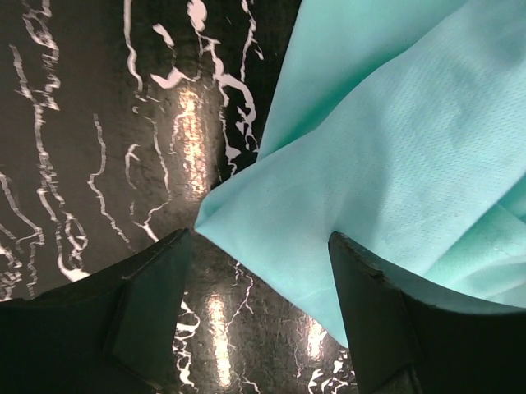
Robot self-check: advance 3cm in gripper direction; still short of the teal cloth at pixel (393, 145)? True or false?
False.
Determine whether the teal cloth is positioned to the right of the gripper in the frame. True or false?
True.
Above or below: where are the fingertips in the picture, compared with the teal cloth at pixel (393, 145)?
Below.
